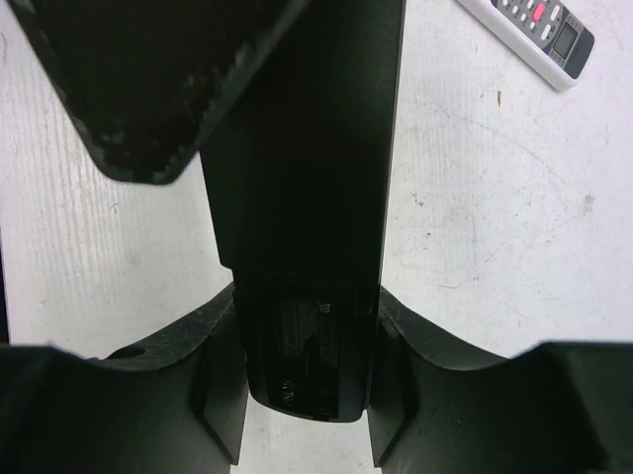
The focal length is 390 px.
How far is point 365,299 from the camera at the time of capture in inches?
3.90

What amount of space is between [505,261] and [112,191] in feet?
0.964

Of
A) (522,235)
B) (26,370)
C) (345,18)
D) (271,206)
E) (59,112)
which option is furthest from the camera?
(522,235)

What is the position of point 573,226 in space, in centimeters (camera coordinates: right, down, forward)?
(22.7, -0.8, 33.9)

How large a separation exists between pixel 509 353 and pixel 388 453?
0.887 feet

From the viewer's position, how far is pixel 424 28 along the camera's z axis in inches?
11.39

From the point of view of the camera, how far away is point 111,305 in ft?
0.754

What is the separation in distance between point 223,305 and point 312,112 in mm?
60

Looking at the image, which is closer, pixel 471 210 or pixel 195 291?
pixel 195 291

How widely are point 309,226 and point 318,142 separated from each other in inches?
0.79

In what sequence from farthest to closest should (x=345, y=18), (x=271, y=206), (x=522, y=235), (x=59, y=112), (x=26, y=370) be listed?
1. (x=522, y=235)
2. (x=59, y=112)
3. (x=271, y=206)
4. (x=345, y=18)
5. (x=26, y=370)

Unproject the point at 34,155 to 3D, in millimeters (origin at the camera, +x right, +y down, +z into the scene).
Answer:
(-157, -45, 216)

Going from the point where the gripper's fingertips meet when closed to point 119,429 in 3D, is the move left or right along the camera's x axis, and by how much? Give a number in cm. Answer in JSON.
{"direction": "left", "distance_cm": 2.3}

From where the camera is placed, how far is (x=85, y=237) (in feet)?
0.738

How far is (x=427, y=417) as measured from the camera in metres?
0.064

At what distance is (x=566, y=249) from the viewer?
1.106 feet

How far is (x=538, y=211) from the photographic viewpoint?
327mm

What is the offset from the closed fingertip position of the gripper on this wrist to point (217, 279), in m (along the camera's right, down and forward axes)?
(-0.059, 0.009, 0.099)

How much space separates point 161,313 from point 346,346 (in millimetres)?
166

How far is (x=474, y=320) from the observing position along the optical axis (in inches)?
12.16

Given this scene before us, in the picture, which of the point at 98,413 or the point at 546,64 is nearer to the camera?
the point at 98,413

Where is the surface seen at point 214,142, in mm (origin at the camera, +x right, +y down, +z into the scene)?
(-21, -20, 82)

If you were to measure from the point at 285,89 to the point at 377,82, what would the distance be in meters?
0.017

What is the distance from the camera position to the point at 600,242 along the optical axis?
1.145 ft

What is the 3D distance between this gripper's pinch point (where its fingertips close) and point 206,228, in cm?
11.8

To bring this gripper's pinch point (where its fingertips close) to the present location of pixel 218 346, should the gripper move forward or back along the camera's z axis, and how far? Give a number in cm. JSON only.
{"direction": "back", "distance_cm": 5.8}

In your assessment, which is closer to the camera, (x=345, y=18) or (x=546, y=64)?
(x=345, y=18)
